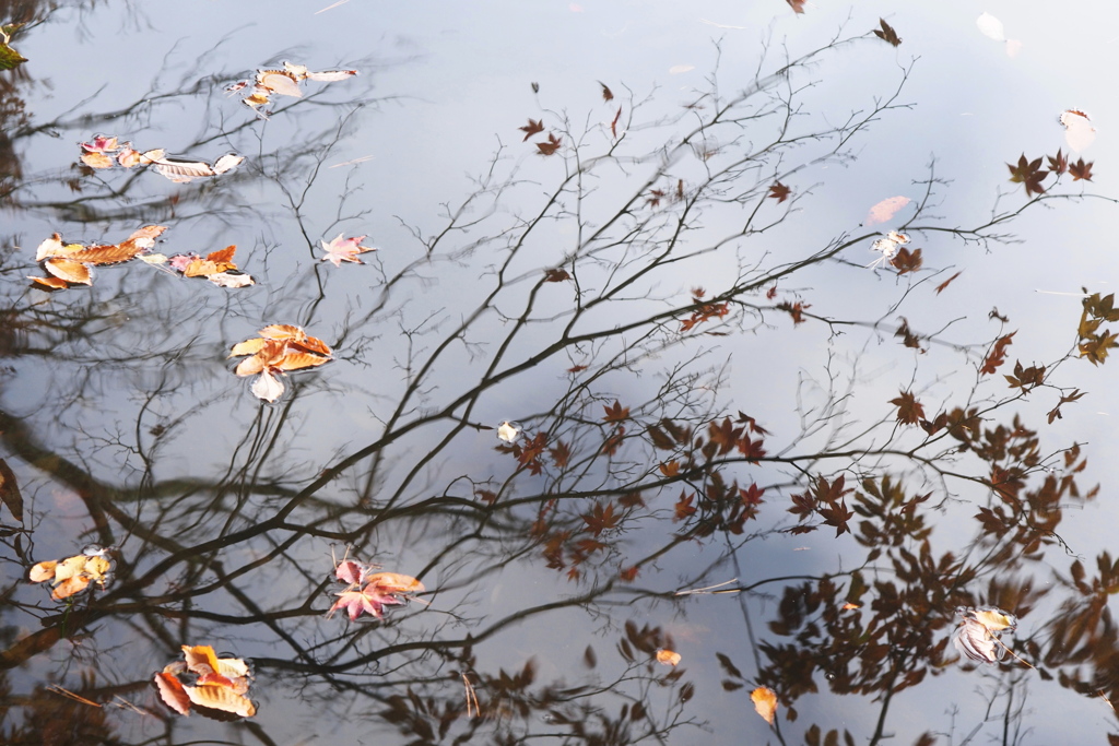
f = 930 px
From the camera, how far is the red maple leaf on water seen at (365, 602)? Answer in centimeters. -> Close to 70.7 centimeters.
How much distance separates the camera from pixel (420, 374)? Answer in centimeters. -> It's 86.8 centimeters away.
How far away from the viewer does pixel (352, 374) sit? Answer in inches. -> 33.8 inches.
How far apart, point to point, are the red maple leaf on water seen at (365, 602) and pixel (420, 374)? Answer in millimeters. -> Looks like 238 millimeters.
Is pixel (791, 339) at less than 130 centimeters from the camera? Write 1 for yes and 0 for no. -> 1
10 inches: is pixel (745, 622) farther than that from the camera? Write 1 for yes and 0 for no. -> 1
